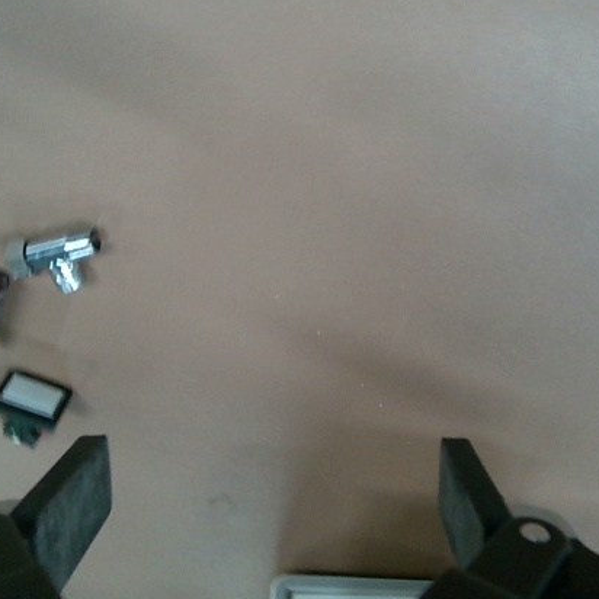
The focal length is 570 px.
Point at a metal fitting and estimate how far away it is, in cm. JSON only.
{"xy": [58, 253], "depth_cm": 36.2}
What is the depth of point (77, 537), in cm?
13.1
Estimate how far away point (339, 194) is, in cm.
36.2
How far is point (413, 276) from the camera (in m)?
0.390
